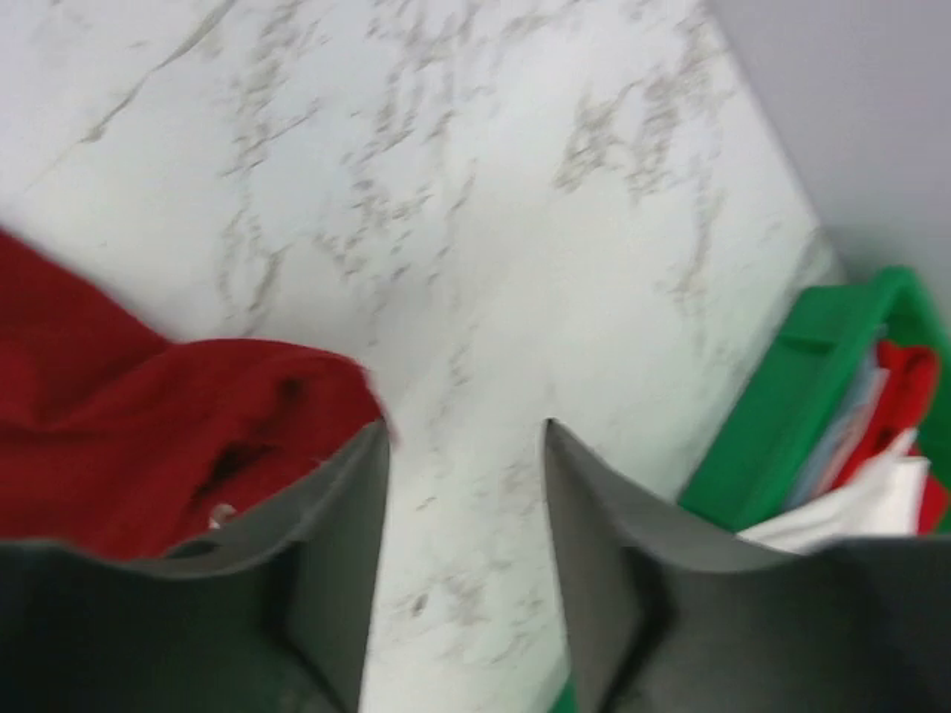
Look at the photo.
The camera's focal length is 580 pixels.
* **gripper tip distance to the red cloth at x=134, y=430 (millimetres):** 137
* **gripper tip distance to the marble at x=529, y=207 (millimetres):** 168
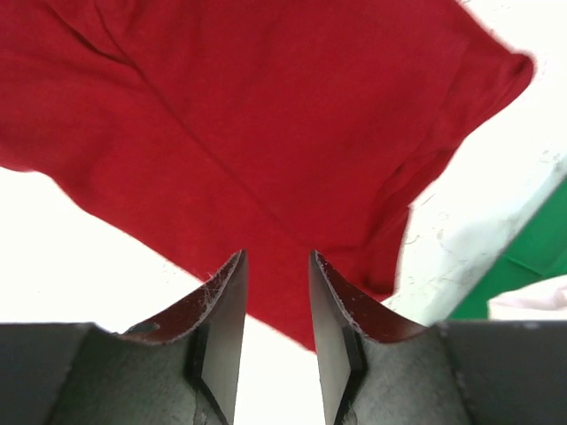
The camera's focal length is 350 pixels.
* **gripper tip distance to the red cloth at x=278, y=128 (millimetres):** 109
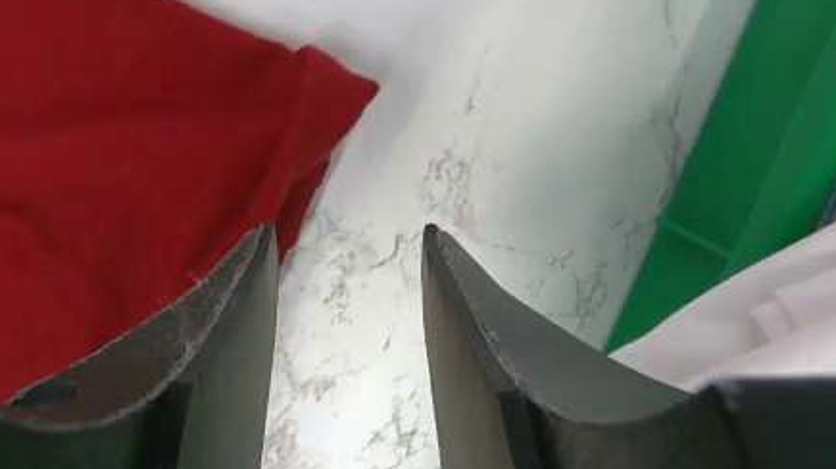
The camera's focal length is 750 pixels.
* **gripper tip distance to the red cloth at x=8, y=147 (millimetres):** 107
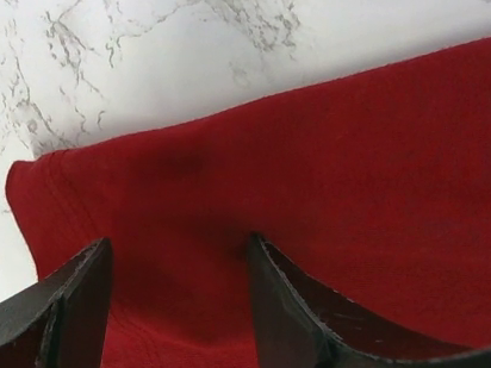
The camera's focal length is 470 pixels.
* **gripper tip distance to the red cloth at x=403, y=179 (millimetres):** 70
